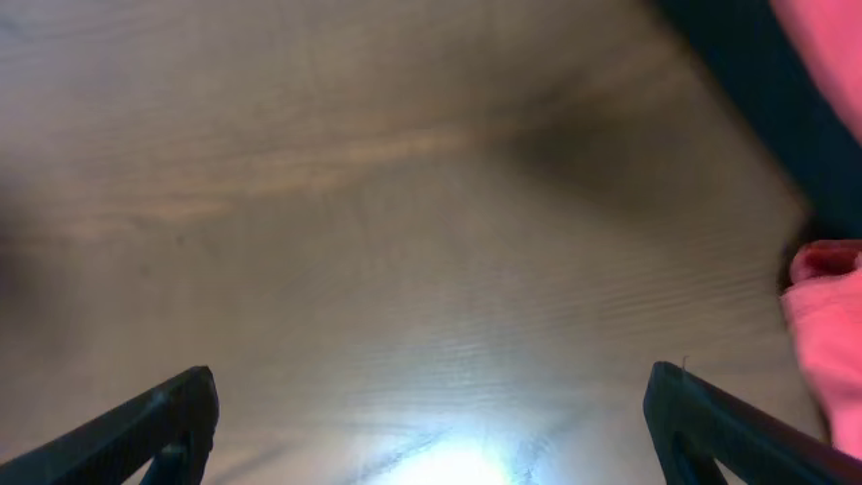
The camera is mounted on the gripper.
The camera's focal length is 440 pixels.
Operator: How would the gripper need to translate, in its own coordinates, for its tips to touch the dark garment at (768,94) (centimetres)?
Robot: right by 20.0 centimetres, up by 4.3 centimetres, forward by 19.8 centimetres
Operator: What is the lateral distance, with direction, from the gripper tips to the red fabric at (824,338) (centimetres)?
Robot: right by 20.8 centimetres
Operator: How much further along its pointing direction must the tool tip go to reach the level of the red fabric at (824,338) (centimetres)?
Robot: 11.5 centimetres
